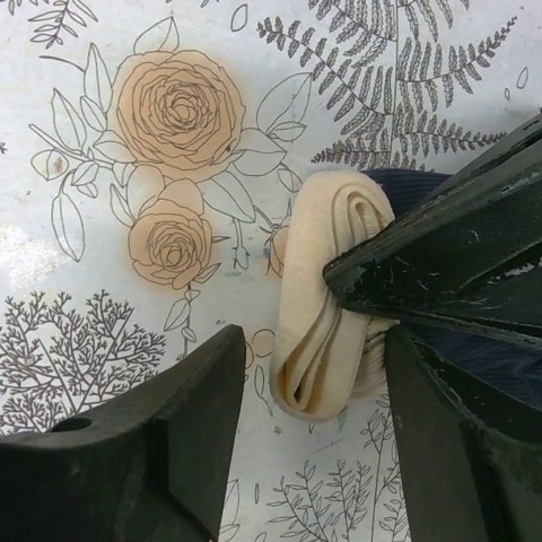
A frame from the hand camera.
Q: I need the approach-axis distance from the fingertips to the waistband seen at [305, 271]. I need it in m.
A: 0.011
